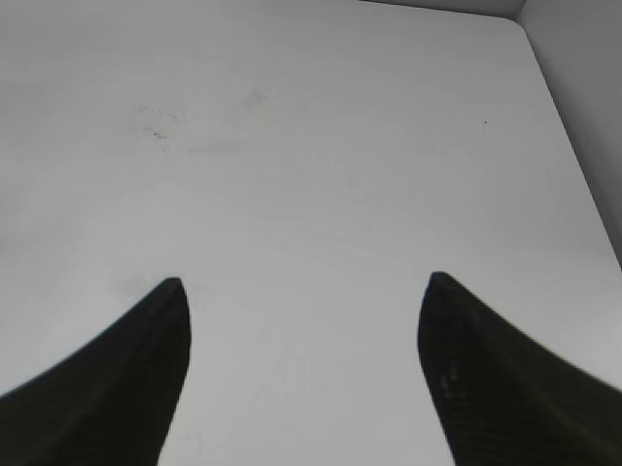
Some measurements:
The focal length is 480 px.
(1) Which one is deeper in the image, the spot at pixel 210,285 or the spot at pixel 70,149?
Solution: the spot at pixel 70,149
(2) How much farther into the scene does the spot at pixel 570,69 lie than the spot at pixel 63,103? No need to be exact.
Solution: approximately 3 inches
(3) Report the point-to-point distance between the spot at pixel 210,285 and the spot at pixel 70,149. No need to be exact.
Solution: approximately 7 inches
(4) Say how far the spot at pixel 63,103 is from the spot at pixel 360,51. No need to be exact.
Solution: approximately 12 inches
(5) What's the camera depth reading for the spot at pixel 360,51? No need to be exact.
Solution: approximately 21 inches
